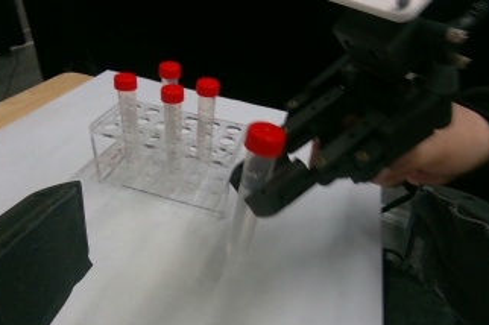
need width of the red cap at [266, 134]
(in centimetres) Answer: 2.0 centimetres
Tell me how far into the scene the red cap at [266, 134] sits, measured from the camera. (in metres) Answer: 0.173 metres
